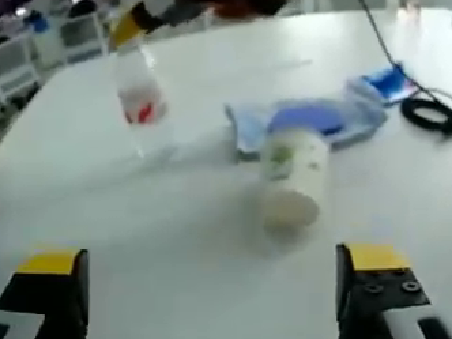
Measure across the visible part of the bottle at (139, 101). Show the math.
Real size ≈ 5.2 cm
Opposite edges: (121, 107), (163, 95)
Size in pixels = sqrt((163 - 121)^2 + (107 - 95)^2) = 44 px
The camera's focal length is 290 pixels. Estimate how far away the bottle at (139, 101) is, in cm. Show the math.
Distance = focal length * real size / size in pixels = 290 * 5.2 / 44 = 34.3 cm
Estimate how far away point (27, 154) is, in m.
0.469
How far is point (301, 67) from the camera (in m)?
0.617
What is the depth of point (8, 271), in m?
0.236
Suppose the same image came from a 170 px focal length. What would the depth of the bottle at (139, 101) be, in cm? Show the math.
Distance = focal length * real size / size in pixels = 170 * 5.2 / 44 = 20.1 cm
